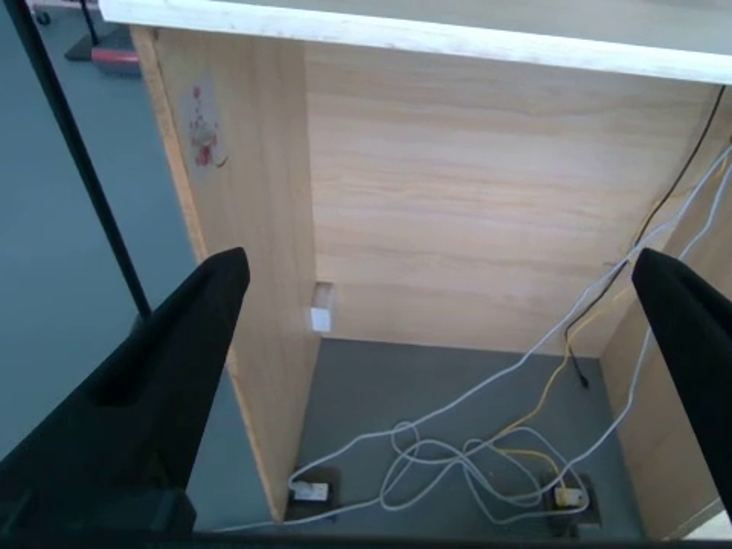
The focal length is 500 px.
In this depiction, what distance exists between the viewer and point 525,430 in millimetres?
1192

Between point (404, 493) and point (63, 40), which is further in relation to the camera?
point (63, 40)

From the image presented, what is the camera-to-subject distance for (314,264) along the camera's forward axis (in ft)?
3.830

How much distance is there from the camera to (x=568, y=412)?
122.3cm

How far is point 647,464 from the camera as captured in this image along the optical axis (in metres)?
1.057

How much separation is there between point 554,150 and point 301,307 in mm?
567

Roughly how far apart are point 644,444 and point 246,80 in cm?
105.6

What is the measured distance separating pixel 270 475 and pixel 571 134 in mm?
788

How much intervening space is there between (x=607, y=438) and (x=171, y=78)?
1180 millimetres

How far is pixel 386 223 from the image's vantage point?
108.5 cm

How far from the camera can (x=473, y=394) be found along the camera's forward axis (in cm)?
125.4

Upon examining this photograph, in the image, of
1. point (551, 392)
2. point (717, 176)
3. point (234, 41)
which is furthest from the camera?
point (551, 392)

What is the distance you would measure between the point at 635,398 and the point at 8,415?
4.568ft

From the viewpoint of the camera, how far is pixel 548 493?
3.602 feet

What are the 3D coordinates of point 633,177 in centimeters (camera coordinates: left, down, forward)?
(-50.9, -18.1, 95.7)

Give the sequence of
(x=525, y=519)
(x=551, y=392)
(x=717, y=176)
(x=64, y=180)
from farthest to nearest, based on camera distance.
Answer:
(x=64, y=180), (x=551, y=392), (x=525, y=519), (x=717, y=176)

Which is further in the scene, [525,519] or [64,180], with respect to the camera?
[64,180]

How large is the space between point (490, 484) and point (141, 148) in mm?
1509

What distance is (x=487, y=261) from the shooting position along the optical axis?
3.722 feet

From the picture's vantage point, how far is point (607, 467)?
113.7 centimetres

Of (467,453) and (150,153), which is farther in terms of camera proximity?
(150,153)

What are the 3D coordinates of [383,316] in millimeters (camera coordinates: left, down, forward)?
(-47, 111, 1286)

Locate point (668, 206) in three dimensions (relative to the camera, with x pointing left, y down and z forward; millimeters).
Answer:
(-594, -131, 980)
